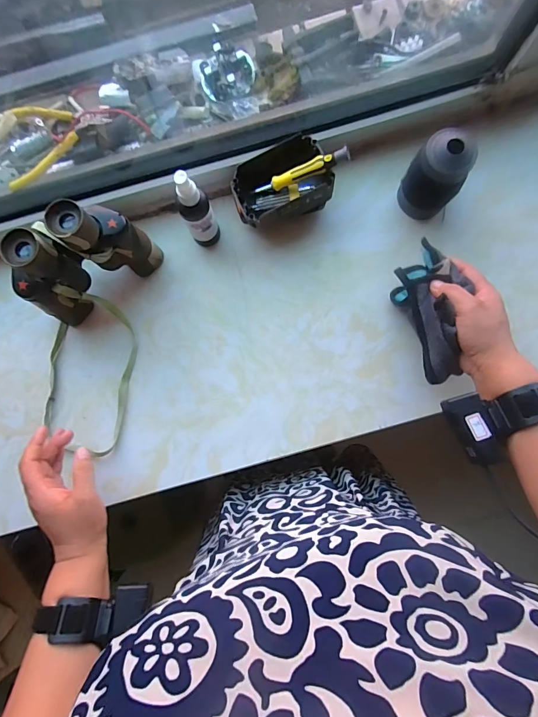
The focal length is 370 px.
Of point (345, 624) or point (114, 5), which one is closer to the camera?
point (345, 624)

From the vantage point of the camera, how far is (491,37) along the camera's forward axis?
45.0 cm

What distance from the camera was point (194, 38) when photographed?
49.2 cm

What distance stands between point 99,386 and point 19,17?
4.023ft

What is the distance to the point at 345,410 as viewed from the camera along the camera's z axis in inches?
18.75

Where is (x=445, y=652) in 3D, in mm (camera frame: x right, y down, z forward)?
(84, 140, 173)

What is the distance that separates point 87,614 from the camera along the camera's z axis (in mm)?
345

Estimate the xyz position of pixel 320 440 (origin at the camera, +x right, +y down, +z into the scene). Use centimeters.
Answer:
(6.7, 10.6, 47.3)

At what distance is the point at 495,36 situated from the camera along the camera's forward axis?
447mm

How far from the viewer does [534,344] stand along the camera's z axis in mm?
481

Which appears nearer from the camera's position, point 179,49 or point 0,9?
point 179,49

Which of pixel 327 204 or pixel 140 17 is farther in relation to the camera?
pixel 140 17

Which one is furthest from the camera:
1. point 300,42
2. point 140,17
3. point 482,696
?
point 140,17

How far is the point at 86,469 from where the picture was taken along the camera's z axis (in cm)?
39.8

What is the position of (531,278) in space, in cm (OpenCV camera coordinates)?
(35.3, -10.8, 49.4)

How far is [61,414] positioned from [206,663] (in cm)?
38.7

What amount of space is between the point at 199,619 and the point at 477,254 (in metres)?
0.516

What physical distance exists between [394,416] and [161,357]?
0.315 meters

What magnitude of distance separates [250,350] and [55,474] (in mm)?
277

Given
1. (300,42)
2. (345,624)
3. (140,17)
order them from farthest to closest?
(140,17), (300,42), (345,624)

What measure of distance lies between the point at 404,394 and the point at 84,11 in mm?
1382

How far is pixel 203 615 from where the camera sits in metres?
0.223

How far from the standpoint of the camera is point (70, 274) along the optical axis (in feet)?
1.418
